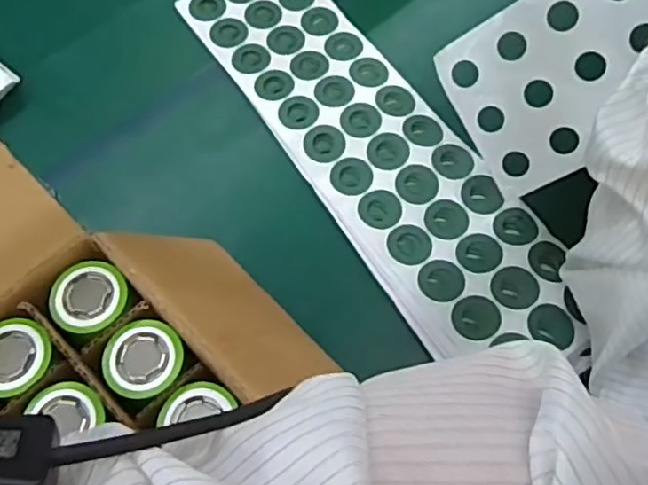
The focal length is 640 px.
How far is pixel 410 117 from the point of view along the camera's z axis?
0.492 m

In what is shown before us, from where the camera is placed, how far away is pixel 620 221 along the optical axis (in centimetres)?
34.4

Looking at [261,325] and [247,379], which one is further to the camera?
[261,325]

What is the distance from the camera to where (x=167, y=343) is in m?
0.269

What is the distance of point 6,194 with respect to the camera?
29.7 centimetres

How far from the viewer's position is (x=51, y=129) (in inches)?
19.74

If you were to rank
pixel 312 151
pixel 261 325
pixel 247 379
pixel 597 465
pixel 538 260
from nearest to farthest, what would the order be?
pixel 597 465 < pixel 247 379 < pixel 261 325 < pixel 538 260 < pixel 312 151

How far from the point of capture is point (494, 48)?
404 mm

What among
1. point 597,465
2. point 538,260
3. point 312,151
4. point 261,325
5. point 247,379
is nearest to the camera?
point 597,465

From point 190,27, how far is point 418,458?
1.461ft

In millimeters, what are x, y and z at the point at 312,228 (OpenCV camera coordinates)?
(-9, -10, 464)

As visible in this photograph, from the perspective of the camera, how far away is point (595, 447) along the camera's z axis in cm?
18.6

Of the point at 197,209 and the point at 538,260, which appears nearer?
the point at 538,260

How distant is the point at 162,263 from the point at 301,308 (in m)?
0.174

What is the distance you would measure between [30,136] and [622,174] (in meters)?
0.418

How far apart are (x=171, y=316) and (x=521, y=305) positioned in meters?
0.247

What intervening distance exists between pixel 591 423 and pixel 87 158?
16.49 inches

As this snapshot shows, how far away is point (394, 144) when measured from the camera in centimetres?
48.1

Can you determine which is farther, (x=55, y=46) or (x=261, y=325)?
(x=55, y=46)

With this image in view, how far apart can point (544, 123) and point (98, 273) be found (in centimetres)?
28.4

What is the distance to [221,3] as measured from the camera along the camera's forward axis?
54.7cm

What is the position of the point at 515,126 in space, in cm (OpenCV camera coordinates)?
(12.5, -7.6, 41.7)

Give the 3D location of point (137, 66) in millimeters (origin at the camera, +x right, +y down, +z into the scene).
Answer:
(-152, -144, 523)
